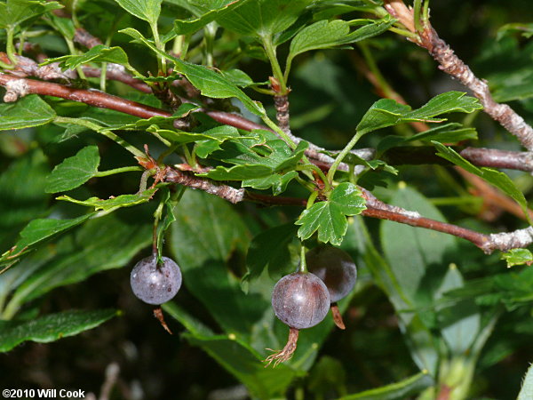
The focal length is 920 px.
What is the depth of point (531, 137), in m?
0.185
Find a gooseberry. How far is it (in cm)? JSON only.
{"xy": [298, 308], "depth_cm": 15.7}
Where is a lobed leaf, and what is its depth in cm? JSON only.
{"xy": [423, 114], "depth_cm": 15.6}
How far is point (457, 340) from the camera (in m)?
0.232
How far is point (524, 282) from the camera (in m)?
0.205
